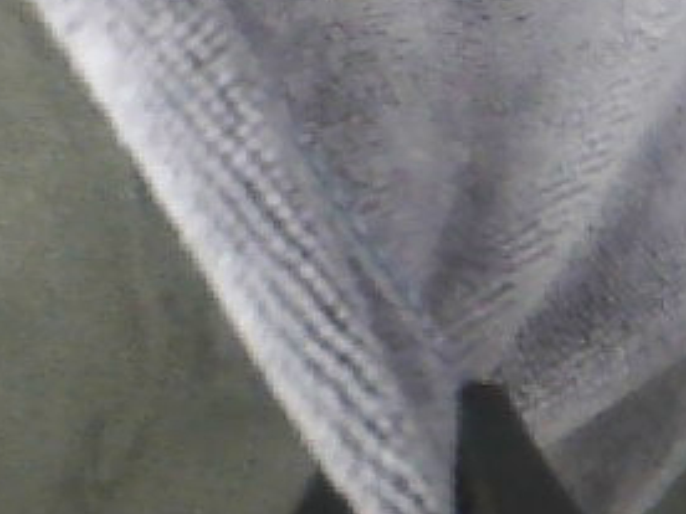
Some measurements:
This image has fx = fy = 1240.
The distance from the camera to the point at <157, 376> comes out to 0.269 m.
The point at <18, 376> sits 0.278 m from the camera.
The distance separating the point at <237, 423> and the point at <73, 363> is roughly 0.039 m.
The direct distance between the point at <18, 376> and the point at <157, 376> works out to 0.032 m.
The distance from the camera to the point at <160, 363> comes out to 0.268 m.
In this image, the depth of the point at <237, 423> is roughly 0.264 m.
